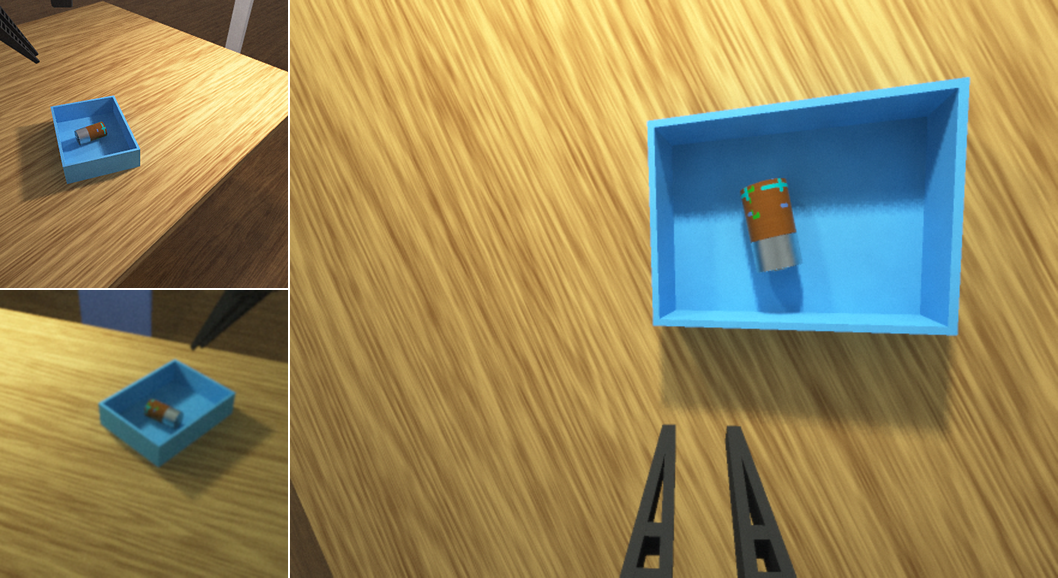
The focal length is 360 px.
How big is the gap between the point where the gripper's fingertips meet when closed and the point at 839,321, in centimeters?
16.5

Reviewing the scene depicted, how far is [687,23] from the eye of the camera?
0.927ft

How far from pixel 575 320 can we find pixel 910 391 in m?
0.279

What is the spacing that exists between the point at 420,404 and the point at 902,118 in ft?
1.729

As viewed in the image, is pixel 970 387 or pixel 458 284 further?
pixel 458 284

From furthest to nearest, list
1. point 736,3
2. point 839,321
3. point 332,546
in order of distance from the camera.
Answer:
point 332,546 → point 736,3 → point 839,321

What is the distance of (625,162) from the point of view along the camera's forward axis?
30.8cm

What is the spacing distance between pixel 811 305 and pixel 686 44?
0.226 m

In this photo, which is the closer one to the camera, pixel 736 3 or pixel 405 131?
pixel 736 3

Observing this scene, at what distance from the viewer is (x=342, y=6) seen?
1.240 ft

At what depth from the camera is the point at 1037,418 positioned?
0.799ft

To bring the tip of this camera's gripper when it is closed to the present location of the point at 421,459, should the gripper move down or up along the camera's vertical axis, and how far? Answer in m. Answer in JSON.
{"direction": "down", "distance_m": 0.151}

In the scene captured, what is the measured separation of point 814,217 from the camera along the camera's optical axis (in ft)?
0.878

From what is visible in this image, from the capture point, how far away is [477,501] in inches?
15.39

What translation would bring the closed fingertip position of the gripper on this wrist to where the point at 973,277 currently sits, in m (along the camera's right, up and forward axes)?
(0.197, 0.050, 0.140)

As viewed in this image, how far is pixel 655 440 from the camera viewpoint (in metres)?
0.325

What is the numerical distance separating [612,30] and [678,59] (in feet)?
0.213

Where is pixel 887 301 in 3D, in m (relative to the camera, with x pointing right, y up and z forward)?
(0.154, -0.009, 0.259)

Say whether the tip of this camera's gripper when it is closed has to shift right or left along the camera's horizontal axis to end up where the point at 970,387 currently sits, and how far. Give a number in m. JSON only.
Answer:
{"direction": "right", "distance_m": 0.201}

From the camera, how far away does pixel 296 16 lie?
0.399 metres

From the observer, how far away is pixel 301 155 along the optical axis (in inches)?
16.40

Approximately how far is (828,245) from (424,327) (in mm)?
412

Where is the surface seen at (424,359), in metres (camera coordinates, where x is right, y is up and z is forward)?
(-0.274, -0.077, 0.393)

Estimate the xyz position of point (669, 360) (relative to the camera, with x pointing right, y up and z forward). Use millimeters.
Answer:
(-4, -62, 313)

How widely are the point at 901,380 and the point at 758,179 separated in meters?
0.183

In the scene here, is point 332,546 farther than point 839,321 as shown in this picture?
Yes

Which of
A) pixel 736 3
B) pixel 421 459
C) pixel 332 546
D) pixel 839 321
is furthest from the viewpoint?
pixel 332 546
